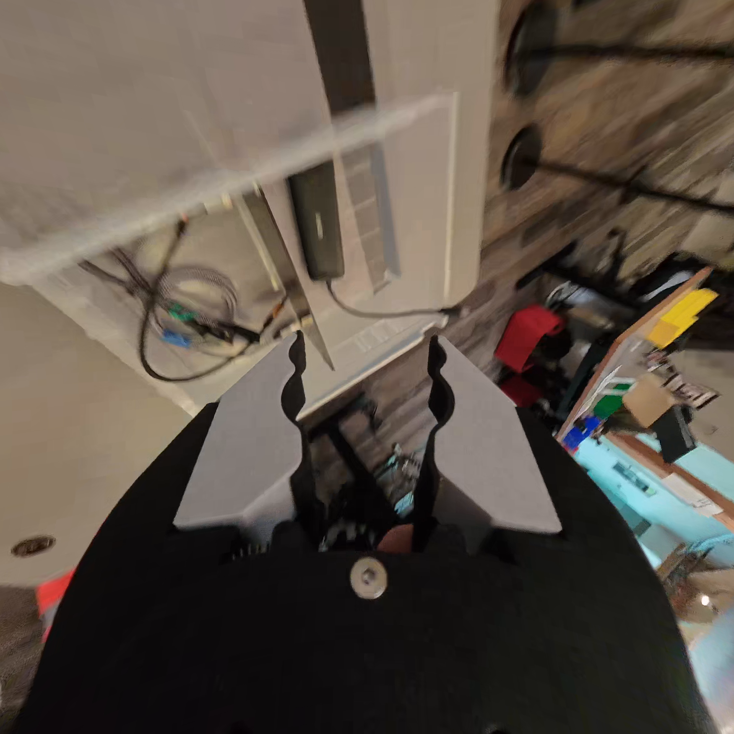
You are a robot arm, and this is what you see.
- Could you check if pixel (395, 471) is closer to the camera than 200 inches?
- yes
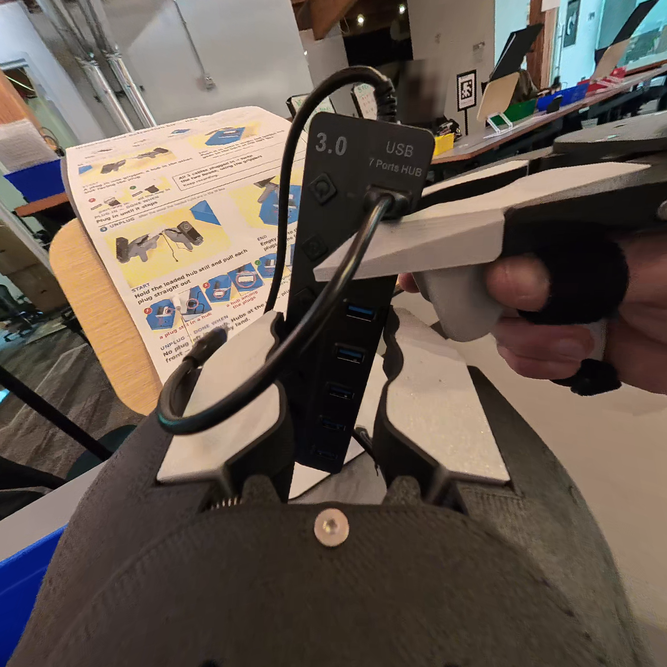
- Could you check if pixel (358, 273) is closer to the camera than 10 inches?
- yes
